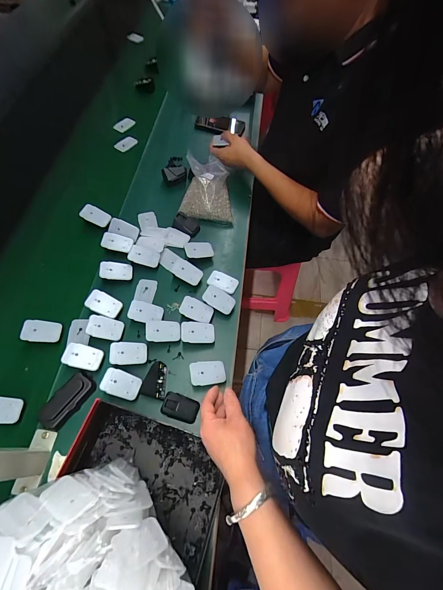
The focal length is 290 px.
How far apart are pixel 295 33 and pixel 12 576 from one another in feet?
3.153

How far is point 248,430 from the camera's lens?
1.157 ft

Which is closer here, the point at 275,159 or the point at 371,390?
the point at 371,390

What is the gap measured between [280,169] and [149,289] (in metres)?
0.458

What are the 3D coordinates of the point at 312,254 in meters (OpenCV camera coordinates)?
(0.318, -0.140, 0.997)

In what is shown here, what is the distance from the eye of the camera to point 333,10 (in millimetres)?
613

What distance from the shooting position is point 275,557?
26.7 centimetres

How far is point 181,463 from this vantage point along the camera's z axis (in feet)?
1.632

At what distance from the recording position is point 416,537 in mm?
154

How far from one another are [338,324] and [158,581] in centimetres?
36.2

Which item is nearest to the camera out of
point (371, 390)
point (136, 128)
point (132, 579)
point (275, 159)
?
point (371, 390)

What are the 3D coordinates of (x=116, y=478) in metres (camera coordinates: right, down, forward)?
(-0.153, 0.268, 0.409)

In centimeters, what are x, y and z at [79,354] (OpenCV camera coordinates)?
(-27.8, 11.8, 55.2)

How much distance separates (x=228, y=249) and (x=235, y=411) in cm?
44.7

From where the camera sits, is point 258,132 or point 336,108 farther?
point 258,132

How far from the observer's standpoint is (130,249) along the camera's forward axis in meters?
0.674

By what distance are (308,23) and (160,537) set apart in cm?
93.3

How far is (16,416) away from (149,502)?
0.302 m

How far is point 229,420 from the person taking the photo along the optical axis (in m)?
0.367

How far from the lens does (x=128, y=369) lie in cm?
55.1

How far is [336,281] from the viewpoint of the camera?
57.30 inches

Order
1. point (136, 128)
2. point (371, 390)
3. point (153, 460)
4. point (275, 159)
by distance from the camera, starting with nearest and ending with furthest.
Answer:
1. point (371, 390)
2. point (153, 460)
3. point (275, 159)
4. point (136, 128)

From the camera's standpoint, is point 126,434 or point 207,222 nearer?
point 126,434
